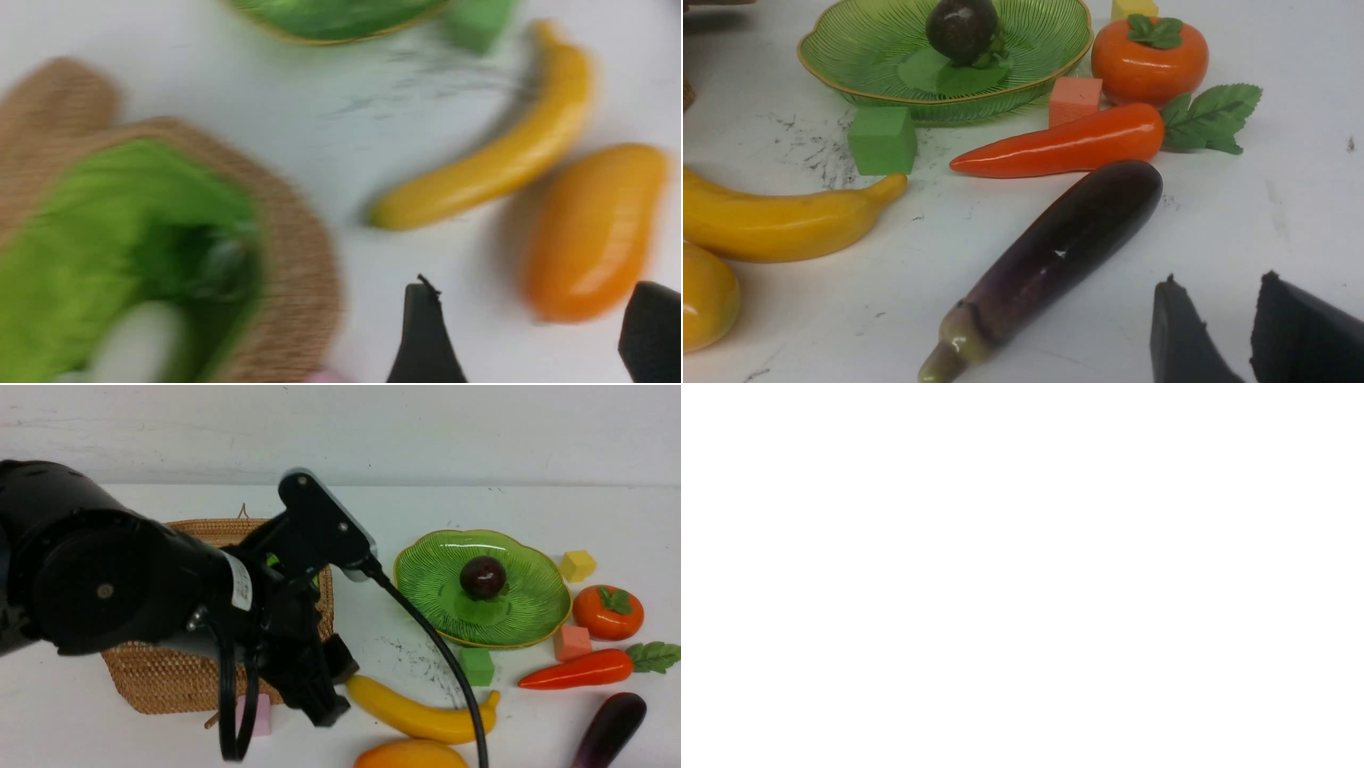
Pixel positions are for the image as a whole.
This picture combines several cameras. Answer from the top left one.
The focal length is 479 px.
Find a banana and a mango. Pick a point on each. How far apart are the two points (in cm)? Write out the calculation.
Banana: at (495, 154), depth ~ 30.5 cm
Mango: at (590, 234), depth ~ 26.0 cm
Gap across the image ~ 6.0 cm
Depth gap = 30.5 - 26.0 = 4.5 cm
Distance = sqrt(gap across the image**2 + depth gap**2) = sqrt(6.0**2 + 4.5**2) = 7.5 cm
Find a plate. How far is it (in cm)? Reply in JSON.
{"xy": [329, 21], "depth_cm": 35.7}
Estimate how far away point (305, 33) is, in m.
0.35
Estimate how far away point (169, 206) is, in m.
0.28
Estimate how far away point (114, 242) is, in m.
0.29
